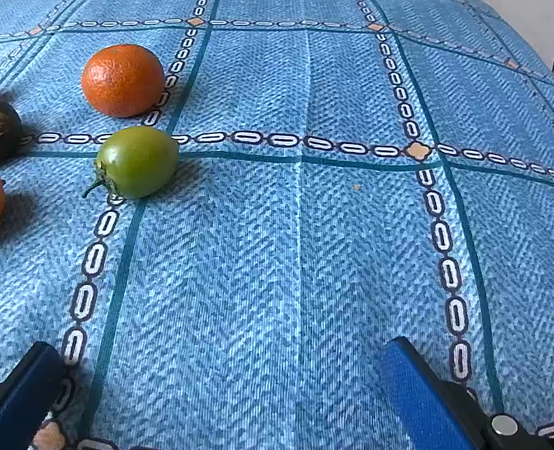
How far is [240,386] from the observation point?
106 mm

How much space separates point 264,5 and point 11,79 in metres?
0.19

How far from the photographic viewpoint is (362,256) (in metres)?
0.14

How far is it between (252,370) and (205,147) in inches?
3.77

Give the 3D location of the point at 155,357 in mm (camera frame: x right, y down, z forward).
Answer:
(-36, 40, 108)

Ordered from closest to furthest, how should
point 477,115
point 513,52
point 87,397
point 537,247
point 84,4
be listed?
point 87,397 → point 537,247 → point 477,115 → point 84,4 → point 513,52

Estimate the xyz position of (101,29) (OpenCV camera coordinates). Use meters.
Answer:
(-0.121, -0.142, 0.234)

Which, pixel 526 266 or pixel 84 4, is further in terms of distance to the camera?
pixel 84 4

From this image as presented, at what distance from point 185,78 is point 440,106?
14.2 centimetres

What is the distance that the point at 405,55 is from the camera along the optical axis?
23.3 cm

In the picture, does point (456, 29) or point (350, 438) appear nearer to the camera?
point (350, 438)

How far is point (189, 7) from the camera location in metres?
0.26

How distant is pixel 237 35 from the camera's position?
9.22 inches

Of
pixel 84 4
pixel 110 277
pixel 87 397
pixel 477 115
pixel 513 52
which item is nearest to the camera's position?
pixel 87 397

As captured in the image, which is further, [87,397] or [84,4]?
[84,4]

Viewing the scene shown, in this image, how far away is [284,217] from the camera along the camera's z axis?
0.14 metres

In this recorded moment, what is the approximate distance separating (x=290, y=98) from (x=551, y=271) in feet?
0.48

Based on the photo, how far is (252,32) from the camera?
9.44 inches

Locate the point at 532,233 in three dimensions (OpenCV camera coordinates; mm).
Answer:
(116, 3, 149)

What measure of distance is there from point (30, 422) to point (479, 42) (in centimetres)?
37.1

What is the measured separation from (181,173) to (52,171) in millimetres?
58

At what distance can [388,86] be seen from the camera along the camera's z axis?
0.685 feet

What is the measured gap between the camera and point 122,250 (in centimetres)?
12.9
